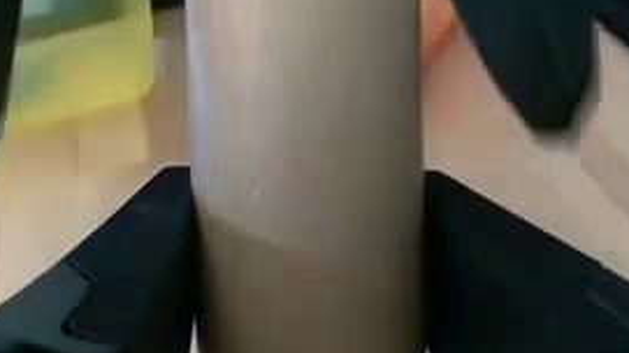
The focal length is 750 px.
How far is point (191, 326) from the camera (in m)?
0.091
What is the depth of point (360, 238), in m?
0.086
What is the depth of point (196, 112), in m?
0.093
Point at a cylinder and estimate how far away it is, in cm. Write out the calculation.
Position in the image: (305, 121)
Opposite edges: (191, 135), (421, 135)
Span in the image = 421 - 191 = 230 px
Real span ≈ 2.8 cm
Depth = focal length * real span / span in the image = 750 * 2.8 / 230 = 9.1 cm
